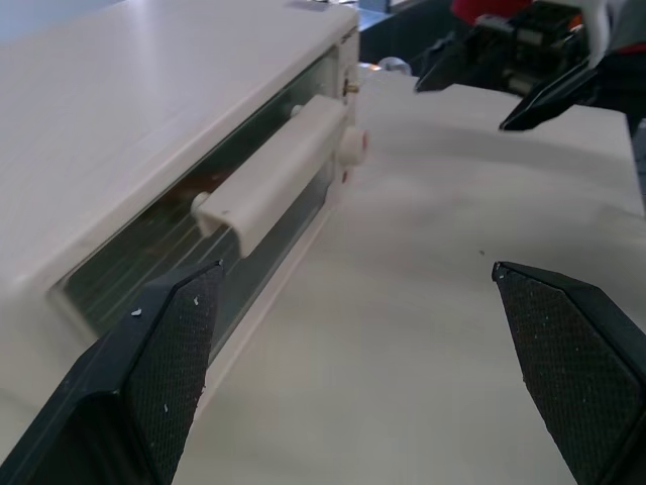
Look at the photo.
Tell me how far into the scene the long white bar handle at (278, 172) sits, measured from the camera. In mm, please.
Answer: 221
What distance is there between point (557, 329) and point (197, 311)? In mm, please.
Answer: 74
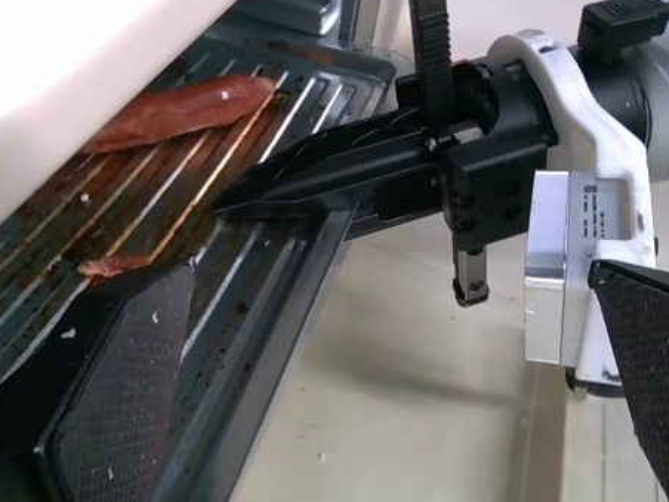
Tell me how far into the scene point (613, 107) sits, measured from the camera. In mm, please.
Answer: 174
What distance is there between the sausage tray at (185, 190) and point (159, 403)? In mm, please.
Answer: 133
